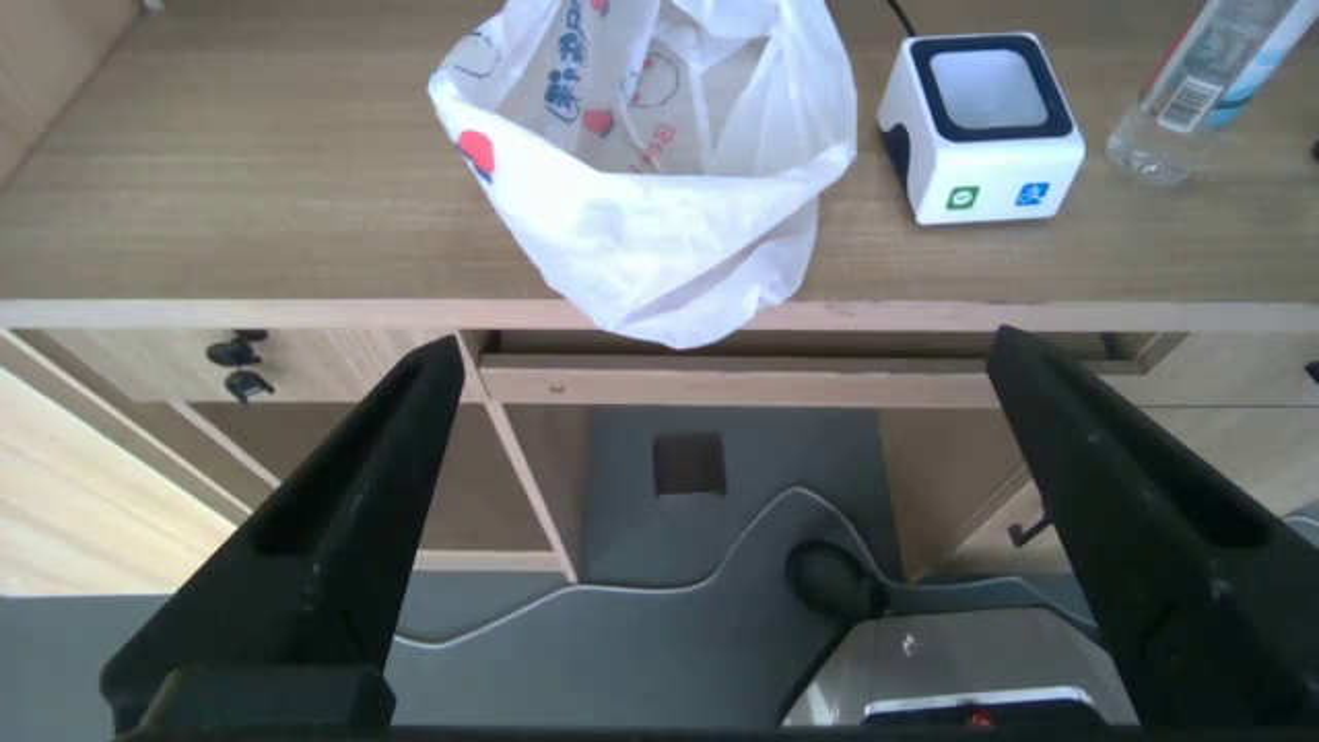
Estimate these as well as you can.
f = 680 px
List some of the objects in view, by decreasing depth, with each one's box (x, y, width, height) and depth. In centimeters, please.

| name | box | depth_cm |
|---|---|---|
| white plastic bag | [429, 0, 428, 348] | 47.5 |
| clear plastic bottle | [1107, 0, 212, 185] | 40.5 |

